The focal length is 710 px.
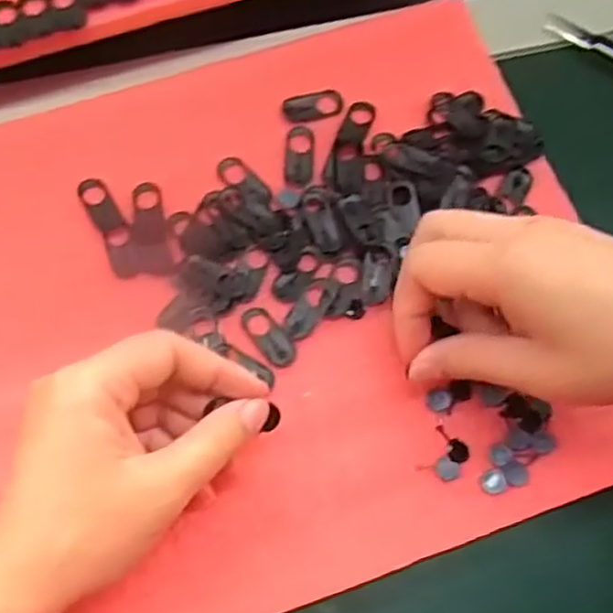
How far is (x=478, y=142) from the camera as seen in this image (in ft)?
1.247

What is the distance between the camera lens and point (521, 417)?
1.079 ft

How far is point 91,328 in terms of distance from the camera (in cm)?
32.3

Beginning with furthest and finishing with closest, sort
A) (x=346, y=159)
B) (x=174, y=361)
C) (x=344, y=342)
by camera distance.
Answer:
(x=346, y=159) > (x=344, y=342) > (x=174, y=361)

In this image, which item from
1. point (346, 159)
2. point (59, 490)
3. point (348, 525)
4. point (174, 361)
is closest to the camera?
point (59, 490)

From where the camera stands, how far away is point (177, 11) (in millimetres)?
357

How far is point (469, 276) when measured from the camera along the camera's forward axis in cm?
28.5

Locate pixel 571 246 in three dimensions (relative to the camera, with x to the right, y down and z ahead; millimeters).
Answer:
(95, -20, 274)

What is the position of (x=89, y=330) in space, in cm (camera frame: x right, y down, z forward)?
(-10.0, 1.1, 32.2)

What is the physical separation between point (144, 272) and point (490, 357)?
159mm

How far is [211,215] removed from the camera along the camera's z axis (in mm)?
348

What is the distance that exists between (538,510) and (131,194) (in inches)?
9.33

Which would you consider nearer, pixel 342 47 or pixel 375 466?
pixel 375 466

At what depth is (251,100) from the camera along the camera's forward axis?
1.235 ft

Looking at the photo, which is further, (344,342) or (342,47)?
(342,47)

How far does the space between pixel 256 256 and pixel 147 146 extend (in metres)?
0.079

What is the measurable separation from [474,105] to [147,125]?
16.7 cm

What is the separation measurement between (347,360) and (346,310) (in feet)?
0.080

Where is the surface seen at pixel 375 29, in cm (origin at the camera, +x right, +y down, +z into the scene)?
(3.5, -14.2, 39.8)

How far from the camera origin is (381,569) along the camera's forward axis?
29.1cm

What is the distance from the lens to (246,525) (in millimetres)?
297

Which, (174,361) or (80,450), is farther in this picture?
(174,361)

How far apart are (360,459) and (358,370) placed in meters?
0.042
